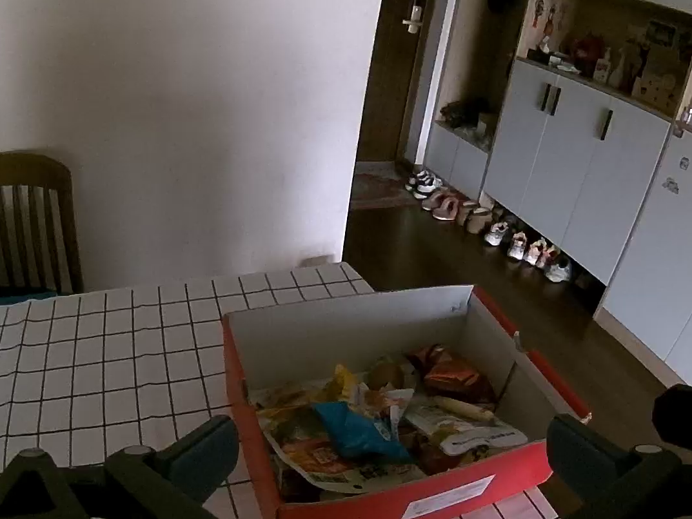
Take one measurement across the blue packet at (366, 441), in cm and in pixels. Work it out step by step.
Actual size ≈ 8.3 cm
Opposite edges: (319, 417), (407, 462)
Size in the image = sqrt((407 - 319)^2 + (462 - 417)^2) = 99 px
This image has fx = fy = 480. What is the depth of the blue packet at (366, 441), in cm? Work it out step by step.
Distance = focal length * actual size / size in the image = 480 * 8.3 / 99 = 40.2 cm
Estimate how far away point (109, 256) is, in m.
1.139
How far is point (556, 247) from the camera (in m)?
2.285
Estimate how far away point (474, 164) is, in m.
2.658
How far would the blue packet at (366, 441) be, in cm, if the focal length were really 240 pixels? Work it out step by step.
Distance = focal length * actual size / size in the image = 240 * 8.3 / 99 = 20.1 cm
